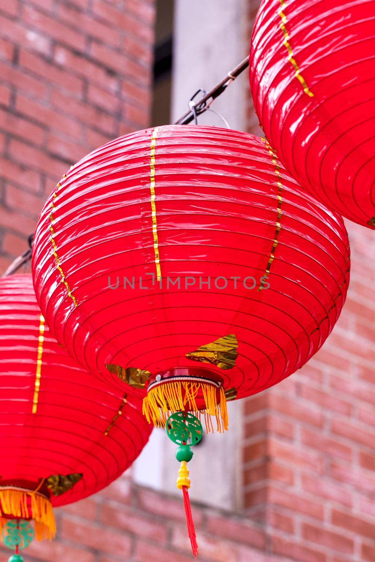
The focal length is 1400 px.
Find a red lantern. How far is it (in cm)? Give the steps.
Pixel: (188, 267)
Edge pixels: (37, 232), (341, 303)
Size in pixels = sqrt((341 - 37)^2 + (303 - 232)^2) = 312 px
True size: about 35.2 cm
Distance from the camera = focal length * true size / size in pixels = 1400 * 35.2 / 312 = 157.9 cm
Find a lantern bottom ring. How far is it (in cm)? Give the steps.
Pixel: (186, 400)
Edge pixels: (145, 397), (226, 403)
Size in pixels = sqrt((226 - 145)^2 + (403 - 397)^2) = 81 px
True size: about 9.4 cm
Distance from the camera = focal length * true size / size in pixels = 1400 * 9.4 / 81 = 162.5 cm
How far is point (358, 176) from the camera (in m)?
1.443
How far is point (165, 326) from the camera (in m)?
1.566
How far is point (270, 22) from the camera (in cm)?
148.0
